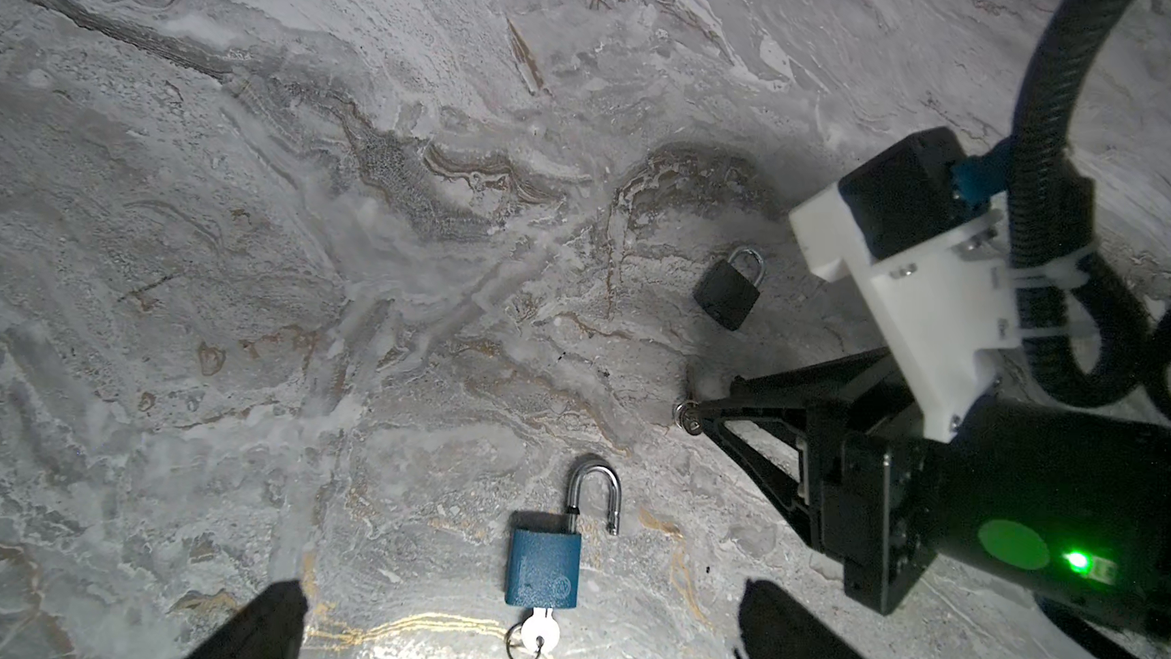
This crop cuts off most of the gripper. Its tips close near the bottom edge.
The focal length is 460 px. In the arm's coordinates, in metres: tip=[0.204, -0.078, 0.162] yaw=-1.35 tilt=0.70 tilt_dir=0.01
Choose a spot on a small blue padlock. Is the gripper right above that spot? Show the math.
Small blue padlock: at (542, 565)
Spot straight below the gripper: (467, 522)
Error right in the image ≈ 0.039 m
Error up in the image ≈ -0.019 m
Image right, in the arm's axes = (cos(yaw), sin(yaw)) = (cos(-1.35), sin(-1.35)) = (0.219, -0.976)
Image up, in the arm's axes = (-sin(yaw), cos(yaw)) = (0.976, 0.219)
Move = error right × image right + error up × image up = 0.039 × (0.219, -0.976) + (-0.019) × (0.976, 0.219) = (-0.010, -0.042) m
Goal = tip + move = (0.204, -0.078) + (-0.010, -0.042) = (0.194, -0.120) m
Distance to move = √((-0.010)² + (-0.042)²) = 0.043 m
Lined up (within 0.02 m)? 0.043 ≥ 0.02, so no
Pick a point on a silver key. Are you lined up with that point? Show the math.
Silver key: at (539, 632)
Spot straight below the gripper: (467, 522)
Error right in the image ≈ 0.040 m
Error up in the image ≈ -0.052 m
Image right, in the arm's axes = (cos(yaw), sin(yaw)) = (cos(-1.35), sin(-1.35)) = (0.219, -0.976)
Image up, in the arm's axes = (-sin(yaw), cos(yaw)) = (0.976, 0.219)
Move = error right × image right + error up × image up = 0.040 × (0.219, -0.976) + (-0.052) × (0.976, 0.219) = (-0.042, -0.050) m
Goal = tip + move = (0.204, -0.078) + (-0.042, -0.050) = (0.162, -0.128) m
Distance to move = √((-0.042)² + (-0.050)²) = 0.065 m
Lined up (within 0.02 m)? 0.065 ≥ 0.02, so no
